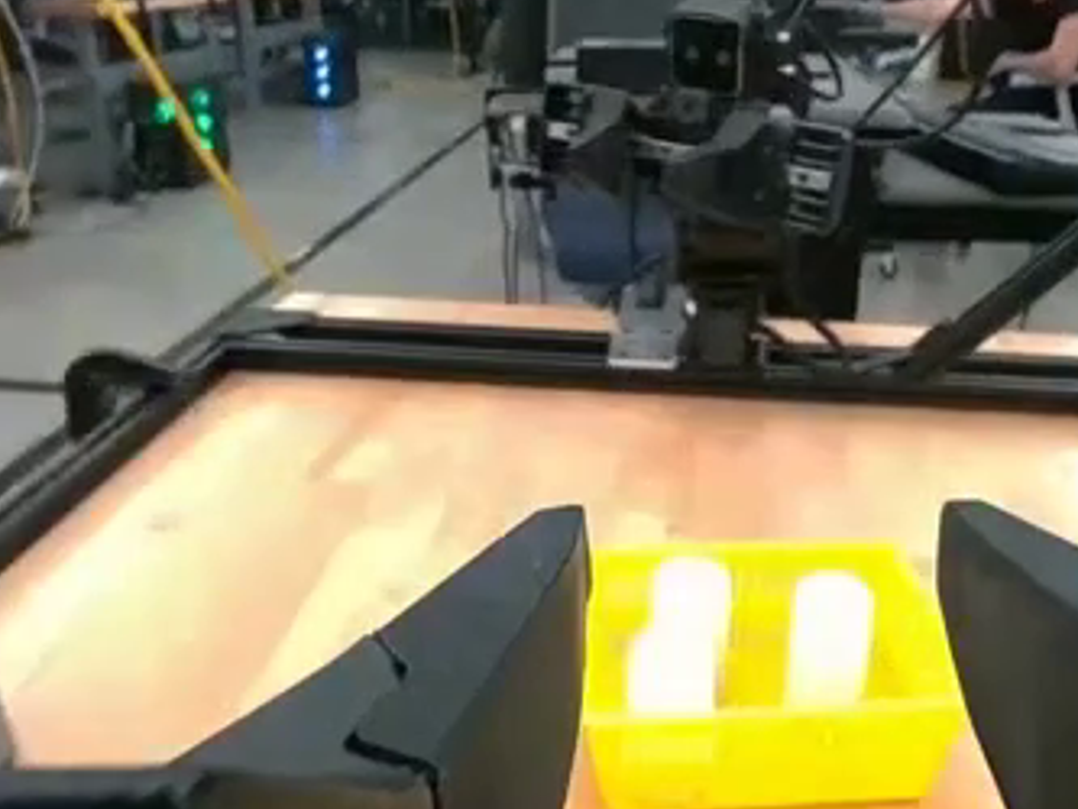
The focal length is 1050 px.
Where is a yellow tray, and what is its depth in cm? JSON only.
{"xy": [765, 739], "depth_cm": 37.0}
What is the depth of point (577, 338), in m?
0.813
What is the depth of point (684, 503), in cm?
62.2
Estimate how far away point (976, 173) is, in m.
1.184
